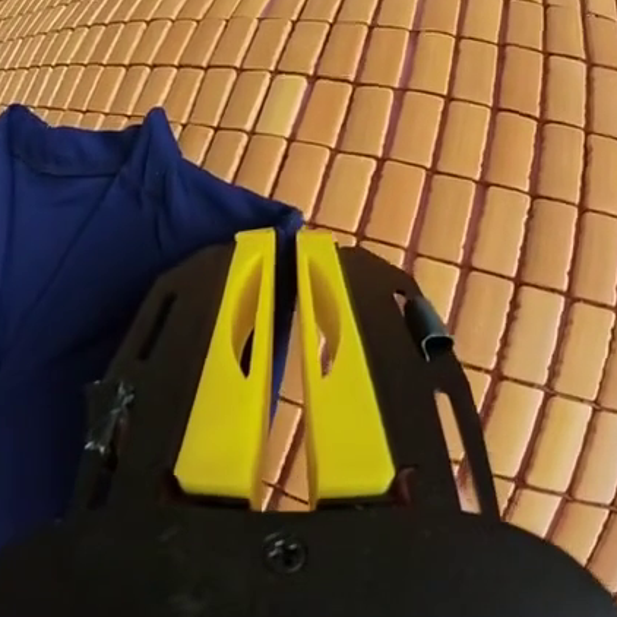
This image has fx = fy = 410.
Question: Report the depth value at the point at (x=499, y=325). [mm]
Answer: 164 millimetres

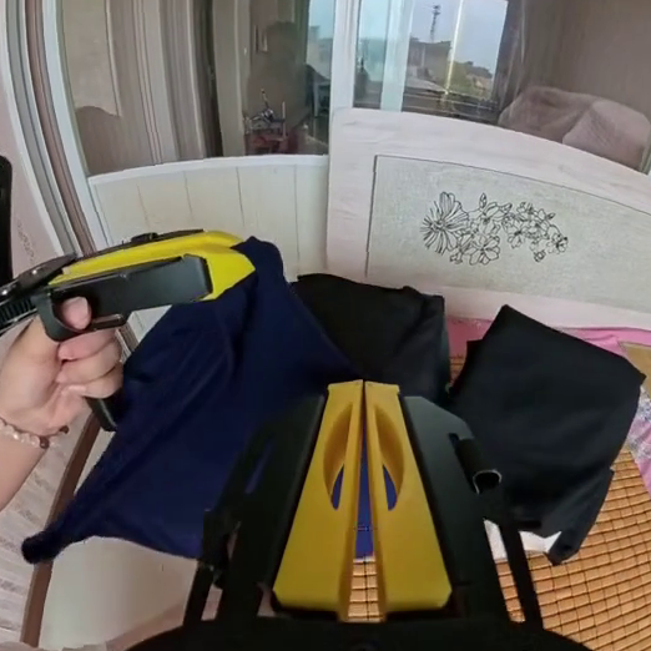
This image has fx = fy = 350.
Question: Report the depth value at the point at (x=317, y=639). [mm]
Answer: 39 millimetres

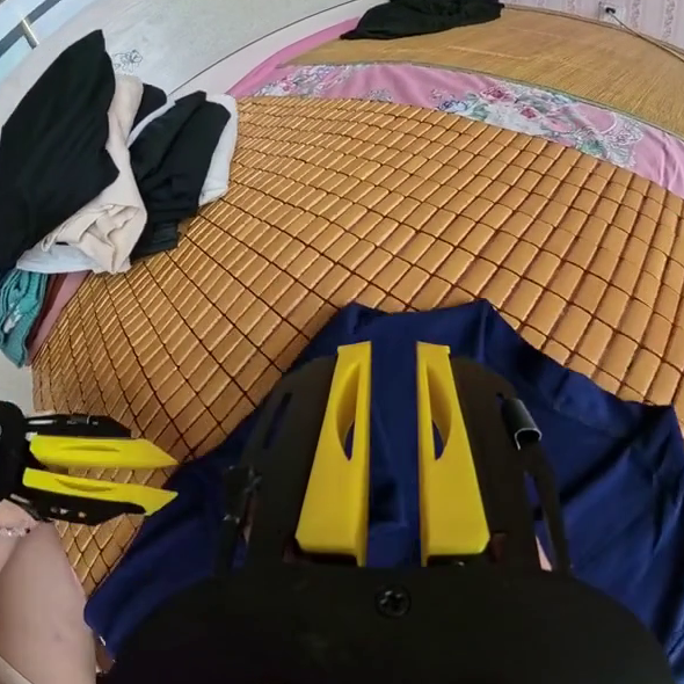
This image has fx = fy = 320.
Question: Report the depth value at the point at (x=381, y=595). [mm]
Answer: 44 millimetres

